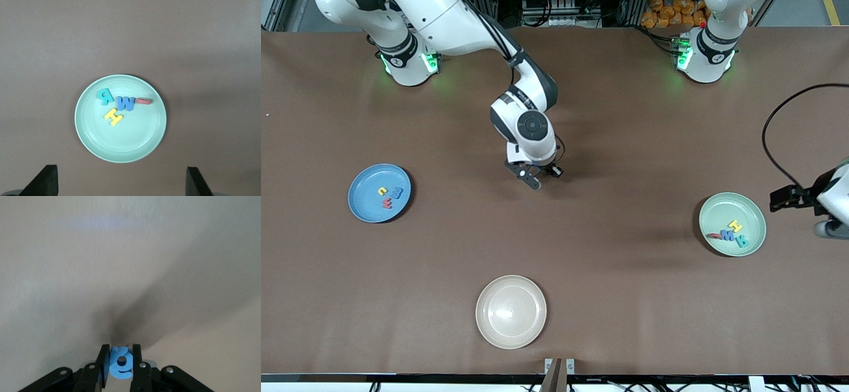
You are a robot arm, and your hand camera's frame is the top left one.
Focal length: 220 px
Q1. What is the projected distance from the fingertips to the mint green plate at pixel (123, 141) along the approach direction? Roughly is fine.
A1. The mint green plate at pixel (123, 141) is 13 inches ahead.

